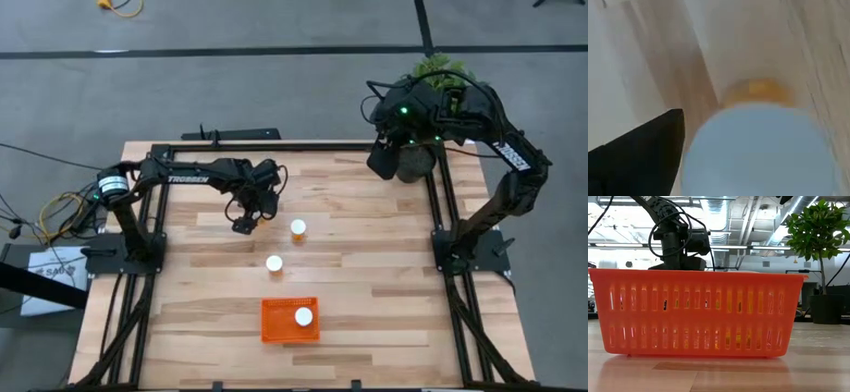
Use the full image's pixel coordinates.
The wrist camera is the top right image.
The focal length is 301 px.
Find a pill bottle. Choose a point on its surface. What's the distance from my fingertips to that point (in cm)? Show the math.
Where the fingertips would meet: at (779, 122), depth: about 11.0 cm
Pill bottle: at (759, 169), depth: about 8.6 cm
Forward = object depth - fingertip depth = 8.6 - 11.0 = -2.4 cm
Right of the fingertips: about -0.8 cm
Down from the fingertips: about 0.9 cm
Distance = sqrt(forward^2 + right^2 + down^2) = sqrt((-2.4)^2 + (-0.8)^2 + 0.9^2) = 2.7 cm
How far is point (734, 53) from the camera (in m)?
0.148
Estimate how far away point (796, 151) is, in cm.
8.5
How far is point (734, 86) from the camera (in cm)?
15.0
